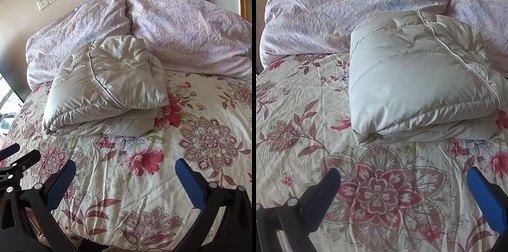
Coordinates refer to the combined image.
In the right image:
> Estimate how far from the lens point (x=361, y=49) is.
22.7 cm
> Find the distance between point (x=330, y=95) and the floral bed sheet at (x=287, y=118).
10.2 cm
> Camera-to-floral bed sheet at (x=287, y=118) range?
26.5 cm
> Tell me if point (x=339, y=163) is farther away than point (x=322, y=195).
Yes
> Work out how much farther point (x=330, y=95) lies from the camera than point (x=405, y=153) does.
7.2 cm
